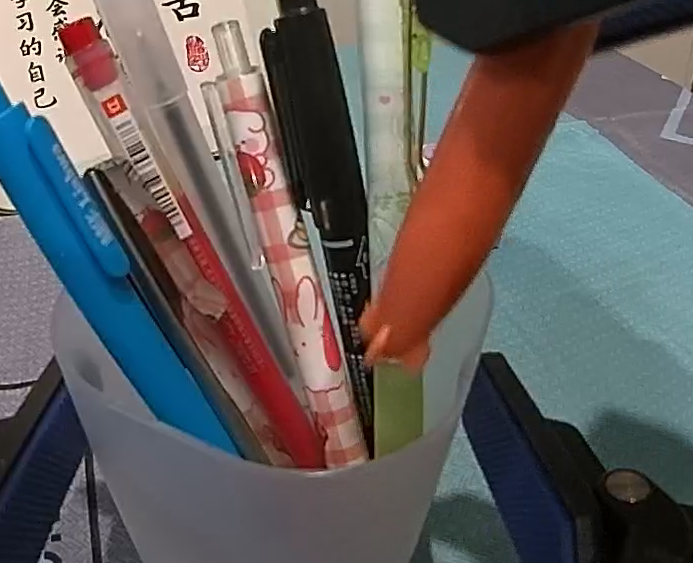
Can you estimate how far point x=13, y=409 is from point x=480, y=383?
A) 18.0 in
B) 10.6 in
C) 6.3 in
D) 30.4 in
C)
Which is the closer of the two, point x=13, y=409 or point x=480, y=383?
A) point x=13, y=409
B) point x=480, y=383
B)
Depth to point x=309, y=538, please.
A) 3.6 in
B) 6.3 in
A)
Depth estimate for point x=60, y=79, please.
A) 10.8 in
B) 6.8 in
A)
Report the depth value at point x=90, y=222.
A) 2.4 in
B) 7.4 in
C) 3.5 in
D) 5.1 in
C)
